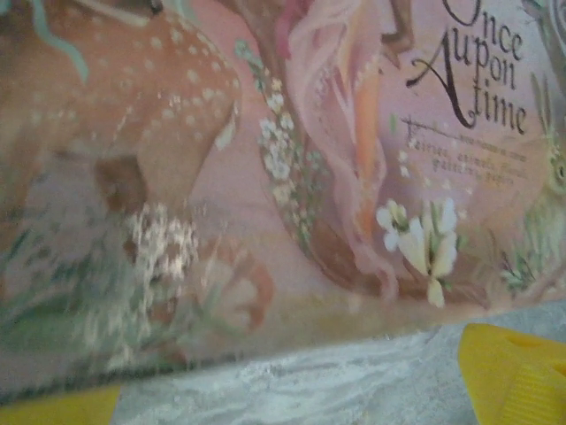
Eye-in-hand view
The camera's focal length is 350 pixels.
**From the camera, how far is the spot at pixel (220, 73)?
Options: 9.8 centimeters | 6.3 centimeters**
6.3 centimeters

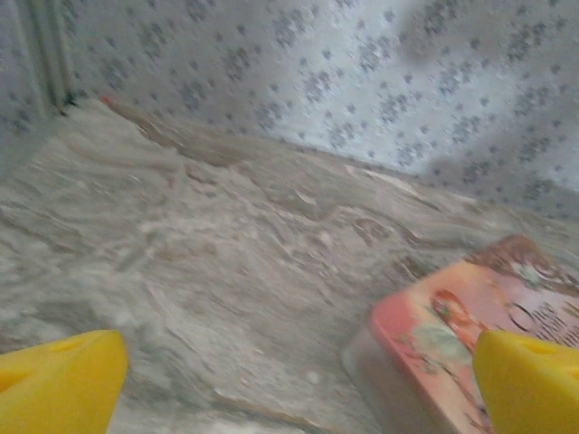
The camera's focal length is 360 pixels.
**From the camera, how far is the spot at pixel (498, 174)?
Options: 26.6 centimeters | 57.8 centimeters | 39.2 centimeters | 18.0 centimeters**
57.8 centimeters

